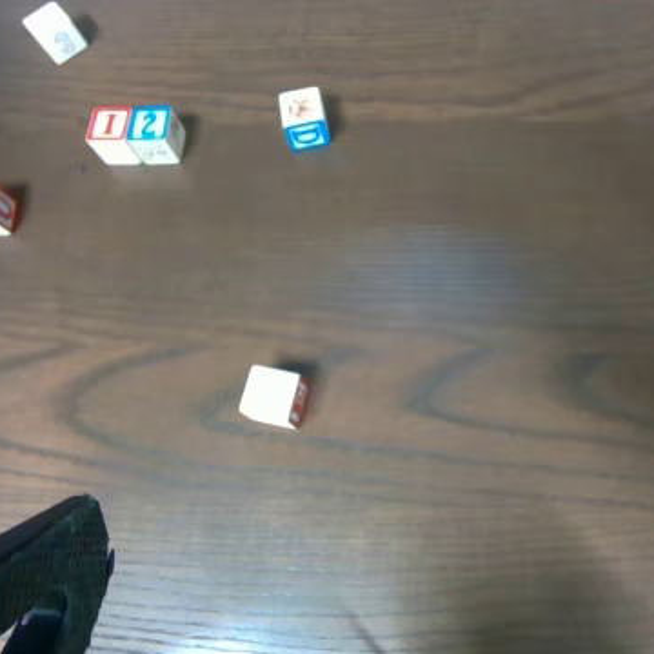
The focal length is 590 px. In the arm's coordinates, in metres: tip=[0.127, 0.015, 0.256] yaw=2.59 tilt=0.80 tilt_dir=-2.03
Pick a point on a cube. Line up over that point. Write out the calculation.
Cube: at (273, 402)
Going straight down, the gripper lands at: (424, 548)
Offset right in the image: about -0.088 m
Offset up in the image: about 0.081 m
Image right, in the arm's axes = (cos(yaw), sin(yaw)) = (cos(2.59), sin(2.59)) = (-0.852, 0.524)
Image up, in the arm's axes = (-sin(yaw), cos(yaw)) = (-0.524, -0.852)
Move = offset right * image right + offset up * image up = -0.088 * (-0.852, 0.524) + 0.081 * (-0.524, -0.852) = (0.033, -0.115) m
Target = tip + move = (0.127, 0.015) + (0.033, -0.115) = (0.160, -0.100) m
Distance to move = sqrt(0.033^2 + (-0.115)^2) = 0.120 m
Lined up before moving (within 0.02 m)? 0.120 >= 0.02, so no
